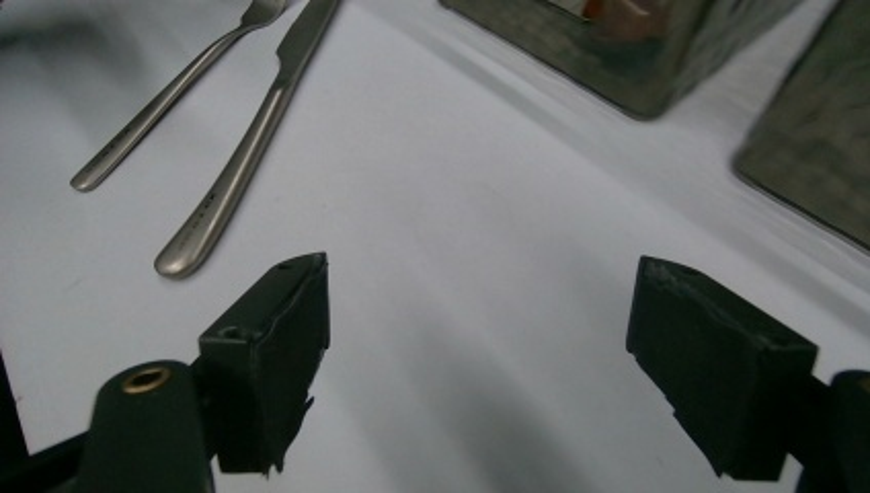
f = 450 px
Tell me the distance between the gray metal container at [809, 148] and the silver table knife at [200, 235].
About 231 mm.
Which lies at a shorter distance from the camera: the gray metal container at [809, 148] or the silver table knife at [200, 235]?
The gray metal container is closer.
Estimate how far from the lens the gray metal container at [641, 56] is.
Close to 176 mm.
